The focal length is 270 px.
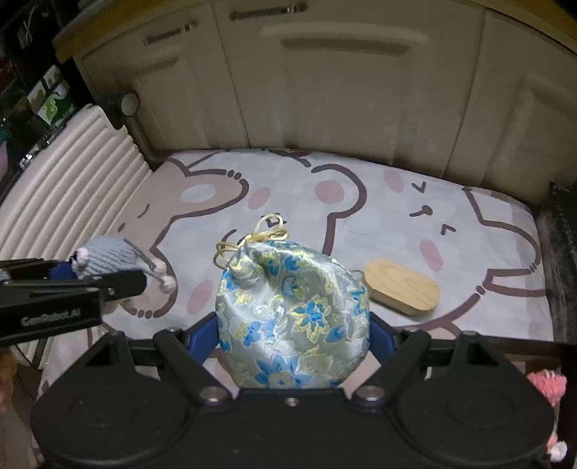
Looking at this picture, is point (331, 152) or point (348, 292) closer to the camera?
point (348, 292)

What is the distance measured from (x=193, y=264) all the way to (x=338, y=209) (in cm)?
21.2

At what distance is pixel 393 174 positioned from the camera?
387mm

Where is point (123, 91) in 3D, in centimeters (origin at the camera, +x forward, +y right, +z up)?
(39.0, -34.4, 32.1)

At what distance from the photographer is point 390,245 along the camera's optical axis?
32.9cm

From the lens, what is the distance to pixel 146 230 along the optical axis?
15.58 inches

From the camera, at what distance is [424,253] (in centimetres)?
31.8

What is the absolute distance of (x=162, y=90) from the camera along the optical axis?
15.13 inches

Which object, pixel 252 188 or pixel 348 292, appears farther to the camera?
pixel 252 188

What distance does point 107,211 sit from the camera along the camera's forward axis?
16.39 inches

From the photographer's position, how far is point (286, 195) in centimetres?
39.4

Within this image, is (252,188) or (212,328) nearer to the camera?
(212,328)

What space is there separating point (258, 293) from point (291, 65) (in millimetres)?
335

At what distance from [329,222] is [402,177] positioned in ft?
0.470

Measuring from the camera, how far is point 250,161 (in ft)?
1.445

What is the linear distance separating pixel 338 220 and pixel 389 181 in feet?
0.363

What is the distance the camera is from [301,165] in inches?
16.53

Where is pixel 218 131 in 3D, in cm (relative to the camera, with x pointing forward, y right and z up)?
(45.3, -14.0, 22.1)

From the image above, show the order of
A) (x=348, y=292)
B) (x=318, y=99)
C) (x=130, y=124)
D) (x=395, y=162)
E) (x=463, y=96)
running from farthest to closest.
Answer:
(x=130, y=124), (x=395, y=162), (x=318, y=99), (x=463, y=96), (x=348, y=292)

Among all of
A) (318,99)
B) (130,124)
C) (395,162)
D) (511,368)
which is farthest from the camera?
(130,124)

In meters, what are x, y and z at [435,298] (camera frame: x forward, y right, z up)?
(0.261, 0.154, -0.052)

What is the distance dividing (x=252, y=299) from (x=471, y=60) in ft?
1.184

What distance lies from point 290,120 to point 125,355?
412mm
